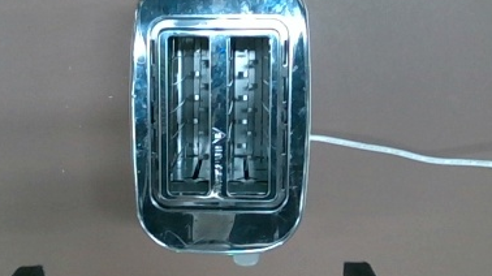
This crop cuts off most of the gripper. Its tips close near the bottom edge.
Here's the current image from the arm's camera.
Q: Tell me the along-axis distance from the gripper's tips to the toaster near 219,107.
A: 275 mm
